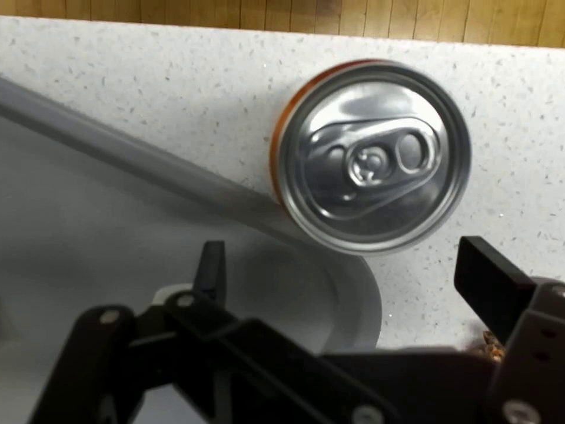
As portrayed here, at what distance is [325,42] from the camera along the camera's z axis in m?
0.211

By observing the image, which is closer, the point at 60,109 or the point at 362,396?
the point at 362,396

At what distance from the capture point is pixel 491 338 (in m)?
0.242

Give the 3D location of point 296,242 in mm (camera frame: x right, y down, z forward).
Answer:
(7, 16, 229)

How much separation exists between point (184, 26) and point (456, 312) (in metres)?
0.210

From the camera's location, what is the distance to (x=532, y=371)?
0.084 meters

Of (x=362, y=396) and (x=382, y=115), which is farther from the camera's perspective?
(x=382, y=115)

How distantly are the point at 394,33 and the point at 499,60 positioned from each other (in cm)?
5.3

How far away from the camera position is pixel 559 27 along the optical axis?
226mm

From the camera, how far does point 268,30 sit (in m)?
0.215

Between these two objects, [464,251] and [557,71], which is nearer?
[464,251]

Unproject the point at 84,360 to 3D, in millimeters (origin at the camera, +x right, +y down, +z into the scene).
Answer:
(-43, 32, 91)

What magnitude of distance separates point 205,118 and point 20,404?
20.4 cm

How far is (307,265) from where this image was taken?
0.776 ft

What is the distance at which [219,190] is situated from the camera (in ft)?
0.714

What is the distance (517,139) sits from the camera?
0.227 m

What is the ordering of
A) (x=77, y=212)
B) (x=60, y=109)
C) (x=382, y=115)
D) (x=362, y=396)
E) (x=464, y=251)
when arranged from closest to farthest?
(x=362, y=396) → (x=382, y=115) → (x=464, y=251) → (x=60, y=109) → (x=77, y=212)

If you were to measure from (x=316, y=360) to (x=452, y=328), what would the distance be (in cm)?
19.0

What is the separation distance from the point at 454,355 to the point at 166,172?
15.8 cm

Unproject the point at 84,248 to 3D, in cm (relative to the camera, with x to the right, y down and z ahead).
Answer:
(-10.8, 2.0, 22.9)

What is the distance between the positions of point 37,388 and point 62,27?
0.203 metres

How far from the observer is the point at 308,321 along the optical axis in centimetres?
24.5

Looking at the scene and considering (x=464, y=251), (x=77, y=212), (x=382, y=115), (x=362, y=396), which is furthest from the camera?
(x=77, y=212)
